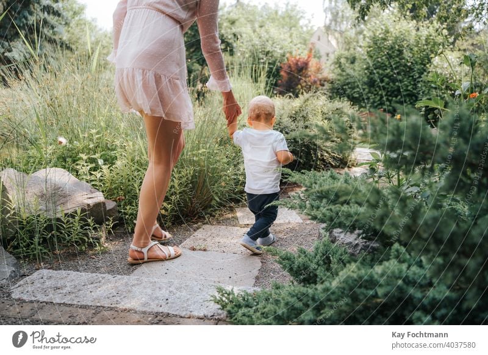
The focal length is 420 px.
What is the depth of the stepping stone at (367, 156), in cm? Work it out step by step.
Edge pixels: (351, 157), (379, 152)
Actual size ≈ 32.3 cm
Size in the image = √((379 − 351)² + (157 − 152)²) = 28 px
Distance from the camera = focal length × actual size / size in the image = 420 × 32.3 / 28 = 484.5 cm
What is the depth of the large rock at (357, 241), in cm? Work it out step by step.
Edge pixels: (334, 228), (371, 251)
Actual size ≈ 18.9 cm
Size in the image = √((371 − 334)² + (251 − 228)²) = 44 px
Distance from the camera = focal length × actual size / size in the image = 420 × 18.9 / 44 = 180.4 cm
